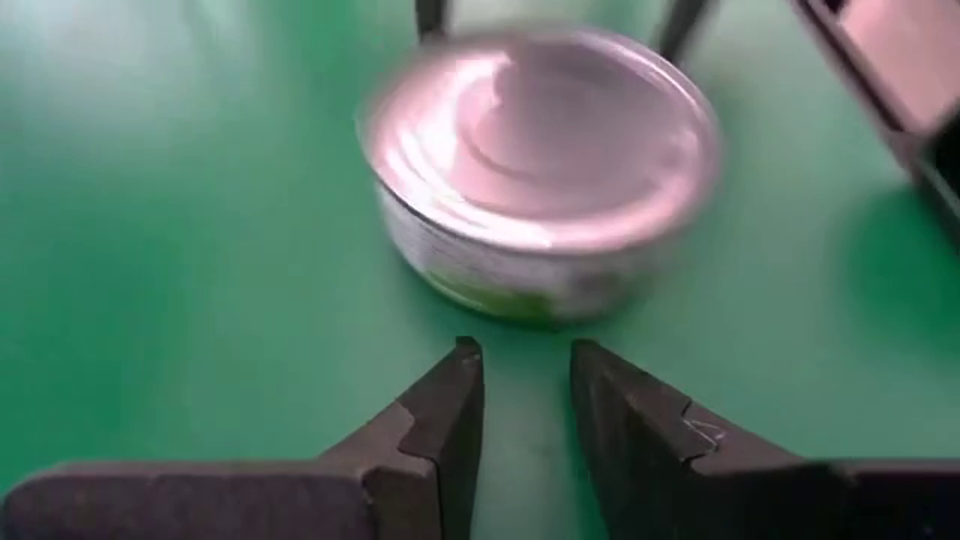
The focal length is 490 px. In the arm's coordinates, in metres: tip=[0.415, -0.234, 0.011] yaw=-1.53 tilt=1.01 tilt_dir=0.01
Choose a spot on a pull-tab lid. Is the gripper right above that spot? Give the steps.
Pull-tab lid: pixel (542, 135)
Where the gripper would land: (525, 374)
Offset right in the image ≈ 0.003 m
Offset up in the image ≈ 0.040 m
Image right, in the arm's axes = (cos(yaw), sin(yaw)) = (cos(-1.53), sin(-1.53)) = (0.041, -0.999)
Image up, in the arm's axes = (-sin(yaw), cos(yaw)) = (0.999, 0.041)
Move = offset right · image right + offset up · image up = 0.003 · (0.041, -0.999) + 0.040 · (0.999, 0.041) = (0.040, -0.001) m
New position = tip + move = (0.415, -0.234) + (0.040, -0.001) = (0.455, -0.235) m
Distance to move = √(0.040² + (-0.001)²) = 0.040 m
Lined up (within 0.02 m)? 0.040 ≥ 0.02, so no
